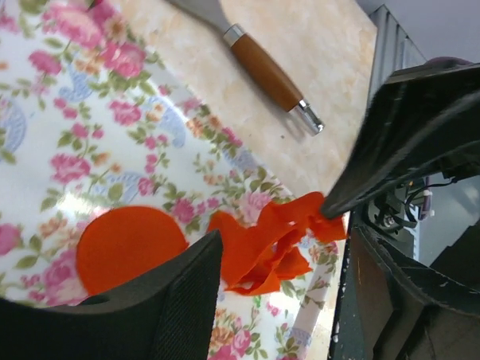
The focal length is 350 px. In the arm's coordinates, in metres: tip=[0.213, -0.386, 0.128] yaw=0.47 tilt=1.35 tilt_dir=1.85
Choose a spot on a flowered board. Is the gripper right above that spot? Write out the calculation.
Flowered board: at (85, 137)
Where the gripper would land: (182, 271)
Error right in the picture: about -0.076 m
Error up in the picture: about 0.072 m
Picture right, in the arm's axes = (cos(yaw), sin(yaw)) = (cos(0.47), sin(0.47)) = (0.892, 0.453)
Picture up, in the arm's axes = (-sin(yaw), cos(yaw)) = (-0.453, 0.892)
Move = error right * picture right + error up * picture up = -0.076 * (0.892, 0.453) + 0.072 * (-0.453, 0.892) = (-0.100, 0.030) m
Goal = tip + move = (0.213, -0.386) + (-0.100, 0.030) = (0.113, -0.356) m
Length of the move = sqrt((-0.100)^2 + 0.030^2) = 0.104 m
Lined up (within 0.02 m)? 0.104 >= 0.02, so no
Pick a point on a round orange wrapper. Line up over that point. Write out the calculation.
Round orange wrapper: at (132, 239)
Where the gripper would land: (182, 271)
Error right in the picture: about -0.037 m
Error up in the picture: about 0.015 m
Picture right, in the arm's axes = (cos(yaw), sin(yaw)) = (cos(0.47), sin(0.47)) = (0.892, 0.453)
Picture up, in the arm's axes = (-sin(yaw), cos(yaw)) = (-0.453, 0.892)
Move = error right * picture right + error up * picture up = -0.037 * (0.892, 0.453) + 0.015 * (-0.453, 0.892) = (-0.040, -0.003) m
Goal = tip + move = (0.213, -0.386) + (-0.040, -0.003) = (0.173, -0.389) m
Length of the move = sqrt((-0.040)^2 + (-0.003)^2) = 0.040 m
Lined up before the move (within 0.02 m)? 0.040 >= 0.02, so no
